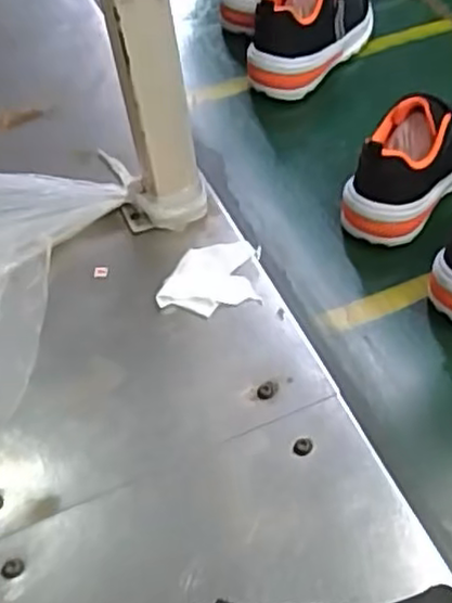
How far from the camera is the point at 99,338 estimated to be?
1.970 feet

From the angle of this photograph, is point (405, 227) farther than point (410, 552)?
Yes

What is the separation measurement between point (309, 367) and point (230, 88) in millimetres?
435

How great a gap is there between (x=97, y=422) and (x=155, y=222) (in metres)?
0.209

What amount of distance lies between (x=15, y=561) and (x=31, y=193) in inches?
13.52

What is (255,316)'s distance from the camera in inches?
23.81

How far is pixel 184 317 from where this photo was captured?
61.0 cm

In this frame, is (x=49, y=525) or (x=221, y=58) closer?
(x=49, y=525)

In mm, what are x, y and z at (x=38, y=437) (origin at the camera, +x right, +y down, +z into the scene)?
(-136, 102, 550)

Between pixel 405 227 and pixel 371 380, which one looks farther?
pixel 405 227

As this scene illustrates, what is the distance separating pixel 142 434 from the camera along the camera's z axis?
1.770 feet

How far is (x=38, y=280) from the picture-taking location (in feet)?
2.136

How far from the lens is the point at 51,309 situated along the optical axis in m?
0.627

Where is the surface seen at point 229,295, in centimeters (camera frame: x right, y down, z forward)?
(0.4, -0.3, 61.8)

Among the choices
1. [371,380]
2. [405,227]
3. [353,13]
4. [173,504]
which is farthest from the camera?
[353,13]

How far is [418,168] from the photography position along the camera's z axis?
0.643m

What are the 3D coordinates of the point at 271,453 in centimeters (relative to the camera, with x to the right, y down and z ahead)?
(3.3, 11.0, 51.4)

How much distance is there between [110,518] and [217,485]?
2.96 inches

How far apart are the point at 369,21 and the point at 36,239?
50.2 cm

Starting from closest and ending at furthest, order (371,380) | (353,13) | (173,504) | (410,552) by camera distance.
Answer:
(410,552)
(173,504)
(371,380)
(353,13)

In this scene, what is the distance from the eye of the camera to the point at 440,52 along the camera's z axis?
87.6 centimetres

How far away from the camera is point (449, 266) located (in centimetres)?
58.4

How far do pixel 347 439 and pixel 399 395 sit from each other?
85 mm
